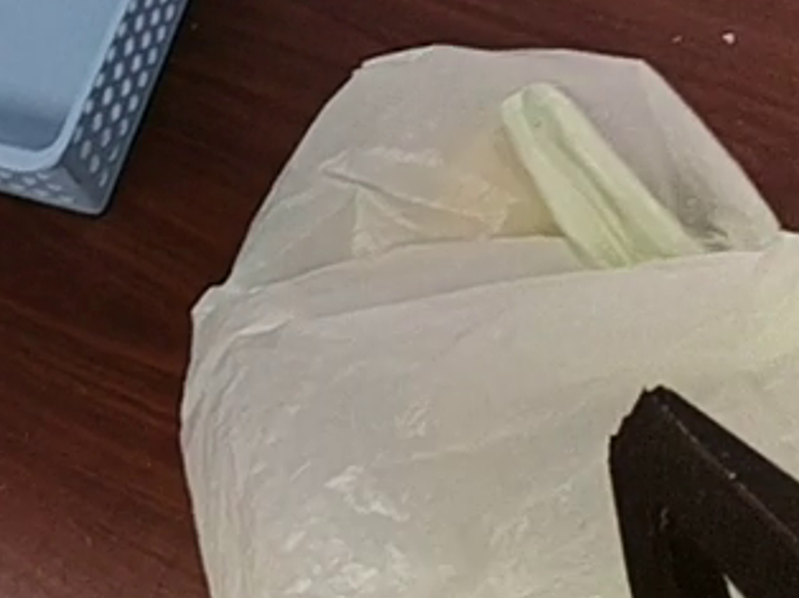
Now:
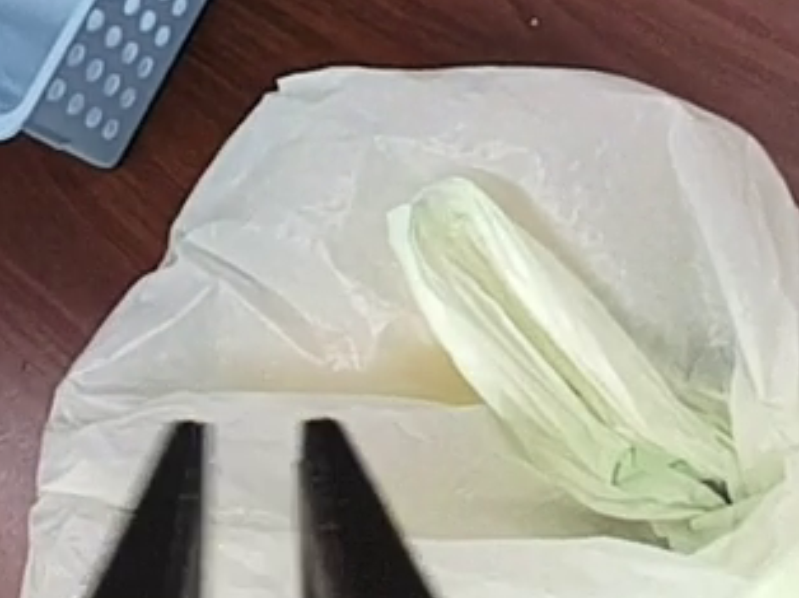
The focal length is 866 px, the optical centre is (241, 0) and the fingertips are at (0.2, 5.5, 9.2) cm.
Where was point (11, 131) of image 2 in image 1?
[49, 162]
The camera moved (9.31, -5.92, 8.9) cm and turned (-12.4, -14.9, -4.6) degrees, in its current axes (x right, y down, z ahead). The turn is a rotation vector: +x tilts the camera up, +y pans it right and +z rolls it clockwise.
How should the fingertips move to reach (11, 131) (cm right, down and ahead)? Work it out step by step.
Match in image 1: (49, 162)
Lens distortion: small
With the camera's turn undone = (49, 162) rotated by (12.4, 14.9, 4.6) degrees = (275, -36)
Parallax in x = 275 - 11 = 264 px
Pixels from centre = 275 - 241 = 34 px
Depth = (focal length * move right - pixels from centre * move ahead) / parallax = (866 * 9.31 - 34 * 8.9) / 264 = (8062.46 - 302.6) / 264 = 7759.86 / 264 = 29.4 cm
Right of the camera: about -8.1 cm
Down from the camera: about 4.6 cm
Offset = (right, down, depth) - fingertips = (-8.1, 4.6, 29.4) - (0.2, 5.5, 9.2) = (-8.3, -0.9, 20.2) cm
Would the fingertips close on that exact spot? no
